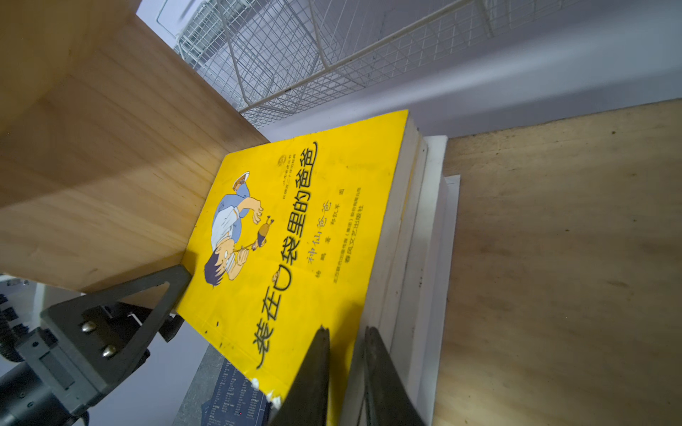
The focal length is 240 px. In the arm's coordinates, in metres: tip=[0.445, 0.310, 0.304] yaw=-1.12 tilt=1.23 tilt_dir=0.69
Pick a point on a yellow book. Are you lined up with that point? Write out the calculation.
Yellow book: pixel (280, 255)
Spot straight below the gripper: (341, 341)
Gap right in the image ≈ -0.041 m
Gap up in the image ≈ 0.048 m
Image right, in the arm's axes = (cos(yaw), sin(yaw)) = (cos(-1.12), sin(-1.12)) = (0.436, -0.900)
Image up, in the arm's axes = (-sin(yaw), cos(yaw)) = (0.900, 0.436)
Move = gap right × image right + gap up × image up = -0.041 × (0.436, -0.900) + 0.048 × (0.900, 0.436) = (0.025, 0.058) m
Goal = tip + move = (0.445, 0.310) + (0.025, 0.058) = (0.470, 0.368) m
Length of the move = √(0.025² + 0.058²) = 0.063 m
Lined up (within 0.02 m)? 0.063 ≥ 0.02, so no
